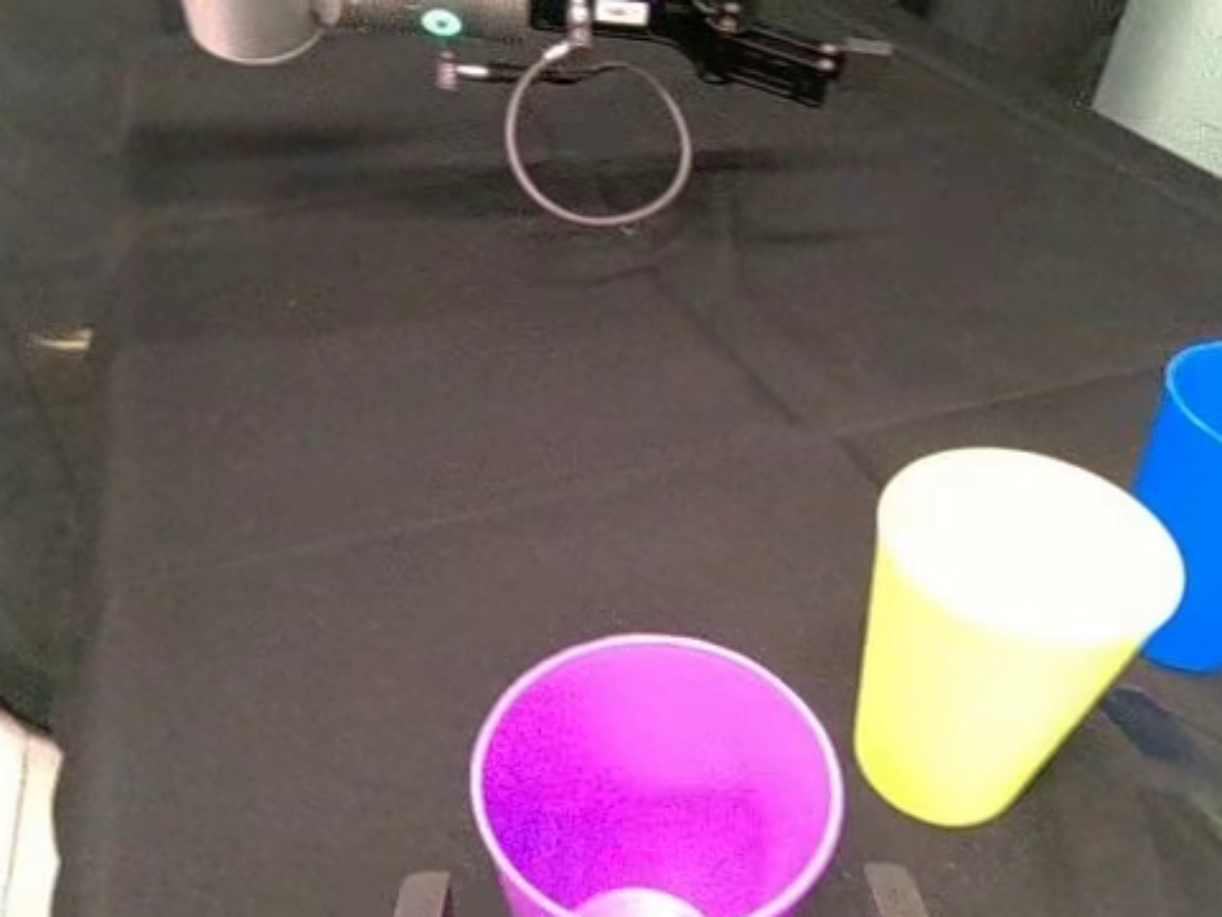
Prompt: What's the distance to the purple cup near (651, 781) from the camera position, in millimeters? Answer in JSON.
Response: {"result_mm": 217}

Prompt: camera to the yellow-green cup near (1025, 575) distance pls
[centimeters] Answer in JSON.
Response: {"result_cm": 22.3}

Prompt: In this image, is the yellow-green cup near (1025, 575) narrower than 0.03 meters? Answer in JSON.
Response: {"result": false}

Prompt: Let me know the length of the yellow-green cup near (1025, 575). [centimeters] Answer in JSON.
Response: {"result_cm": 9.2}

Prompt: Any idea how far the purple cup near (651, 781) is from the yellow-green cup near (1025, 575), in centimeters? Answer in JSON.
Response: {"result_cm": 9.5}

